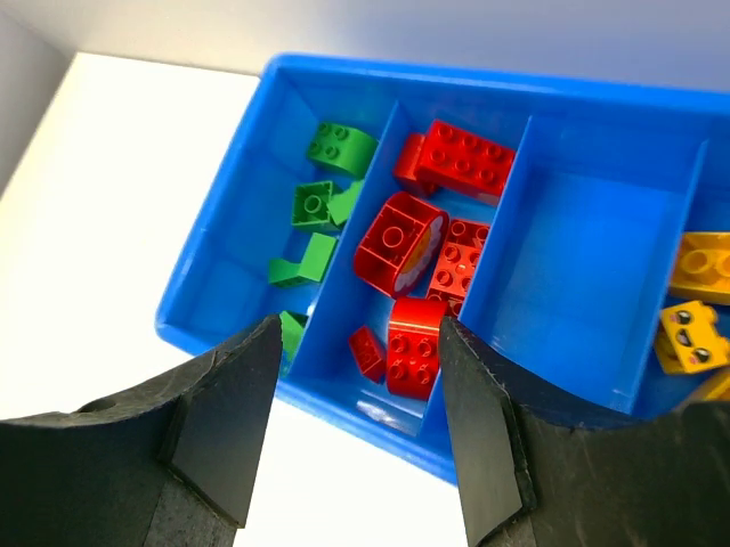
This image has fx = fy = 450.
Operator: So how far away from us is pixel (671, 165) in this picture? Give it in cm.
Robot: That's 23.8 centimeters.
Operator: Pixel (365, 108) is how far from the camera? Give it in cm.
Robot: I'd say 30.4 centimeters.
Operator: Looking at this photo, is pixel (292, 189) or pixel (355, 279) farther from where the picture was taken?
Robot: Pixel (292, 189) is further away.
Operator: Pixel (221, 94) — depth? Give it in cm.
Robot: That's 43.1 centimeters.
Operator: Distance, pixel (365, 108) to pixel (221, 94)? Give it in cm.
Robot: Close to 20.0 centimeters.
